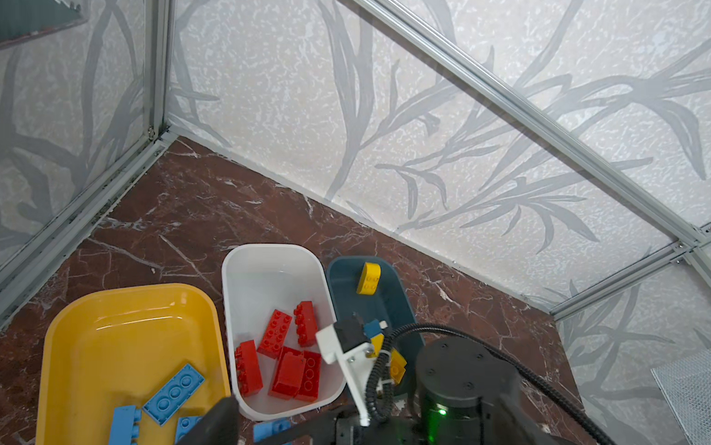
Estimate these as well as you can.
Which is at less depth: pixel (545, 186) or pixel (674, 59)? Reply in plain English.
Pixel (674, 59) is in front.
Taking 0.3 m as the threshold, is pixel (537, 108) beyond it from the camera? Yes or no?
yes
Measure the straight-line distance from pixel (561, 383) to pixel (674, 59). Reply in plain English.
I get 0.692 m.
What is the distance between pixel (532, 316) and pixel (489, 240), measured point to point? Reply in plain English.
Straight line: 0.269 m.
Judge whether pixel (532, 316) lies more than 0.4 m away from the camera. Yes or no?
yes
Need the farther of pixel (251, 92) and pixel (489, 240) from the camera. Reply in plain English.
Pixel (489, 240), it's more distant.
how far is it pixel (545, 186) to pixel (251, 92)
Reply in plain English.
Around 0.664 m, point to point.
